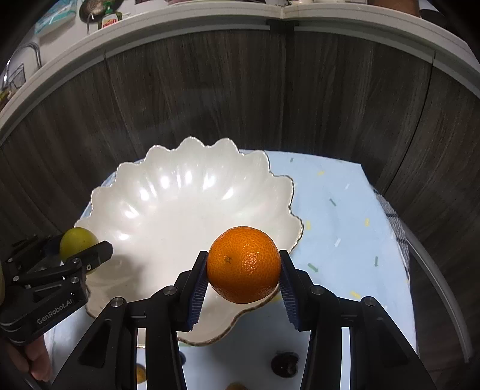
- object width the small mandarin at column 244, row 263: 4.1 cm
- depth to the white scalloped bowl at column 165, row 207: 27.0 cm
- further back: the small mandarin at column 244, row 263 or the pale blue cloth at column 349, row 251: the pale blue cloth
